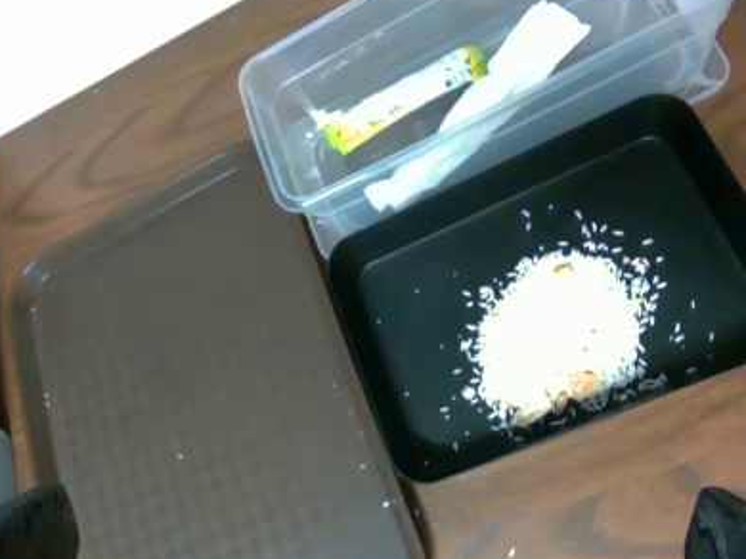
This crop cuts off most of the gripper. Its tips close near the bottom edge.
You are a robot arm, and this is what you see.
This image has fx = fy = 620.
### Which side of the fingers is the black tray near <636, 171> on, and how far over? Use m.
Close to 0.185 m right.

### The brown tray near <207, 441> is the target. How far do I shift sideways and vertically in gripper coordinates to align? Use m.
It's 0.135 m left and 0.229 m down in the gripper's frame.

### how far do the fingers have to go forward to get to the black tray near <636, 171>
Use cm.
Roughly 37.3 cm.

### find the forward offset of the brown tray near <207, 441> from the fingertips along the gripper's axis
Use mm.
Around 337 mm forward.

